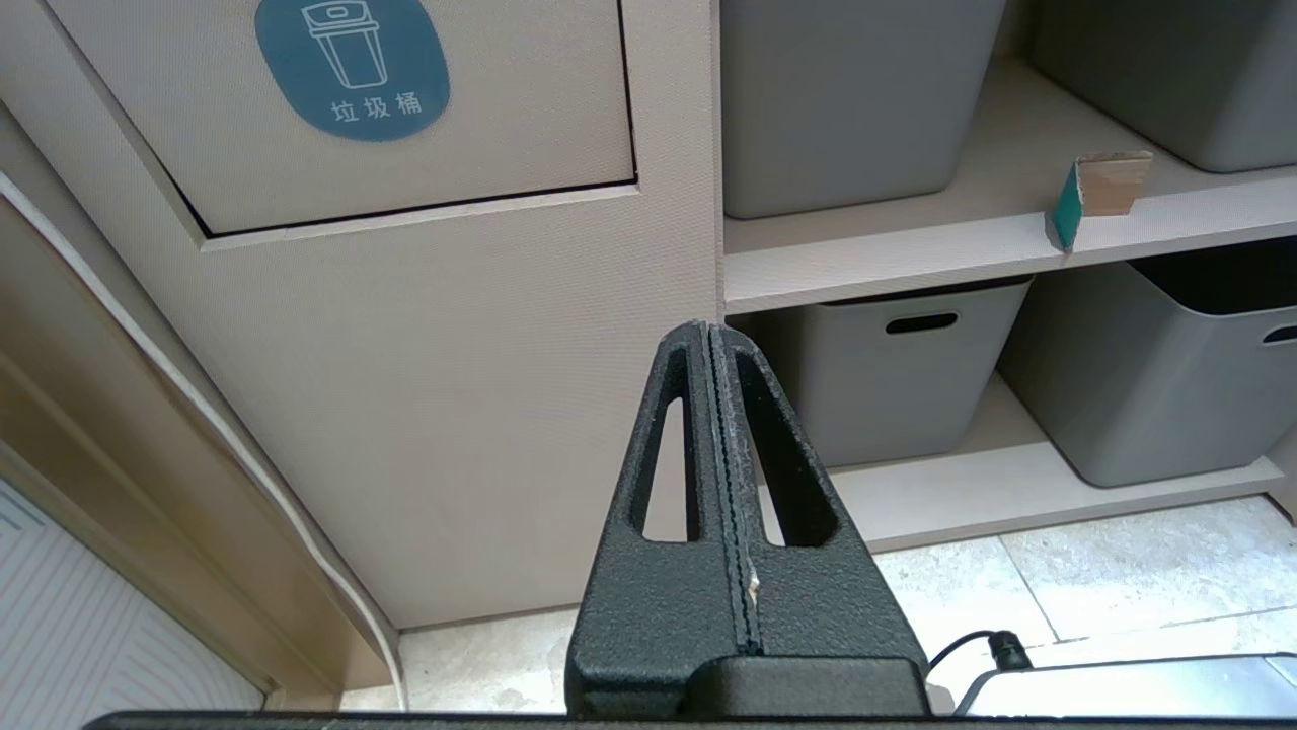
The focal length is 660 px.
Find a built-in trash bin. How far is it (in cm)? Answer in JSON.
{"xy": [487, 102], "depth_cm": 40.6}
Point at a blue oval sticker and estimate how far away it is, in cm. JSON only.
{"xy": [353, 66], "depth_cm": 38.0}
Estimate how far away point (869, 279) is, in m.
0.547
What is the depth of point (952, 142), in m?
0.585
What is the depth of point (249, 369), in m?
0.516
